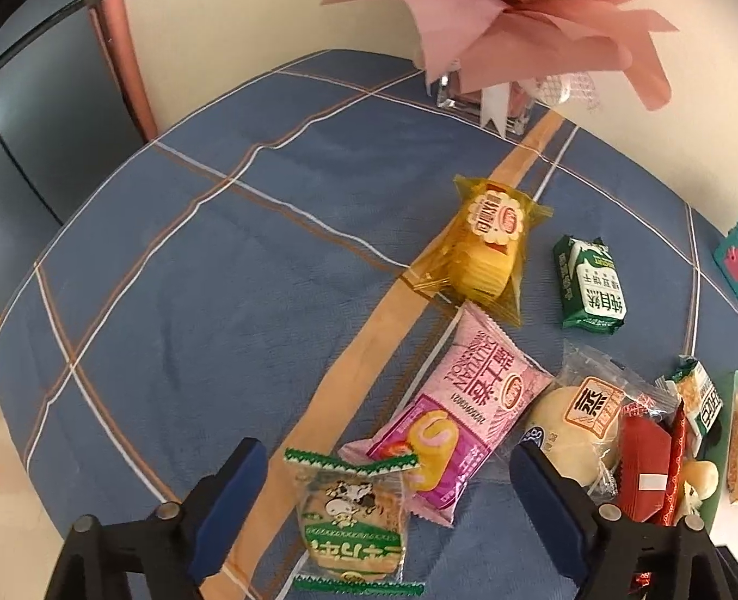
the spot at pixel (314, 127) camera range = 31.7 cm
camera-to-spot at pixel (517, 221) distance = 18.5 cm
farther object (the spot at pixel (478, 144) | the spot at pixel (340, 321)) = the spot at pixel (478, 144)
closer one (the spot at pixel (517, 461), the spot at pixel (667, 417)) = the spot at pixel (517, 461)
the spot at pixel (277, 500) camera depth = 14.8 cm
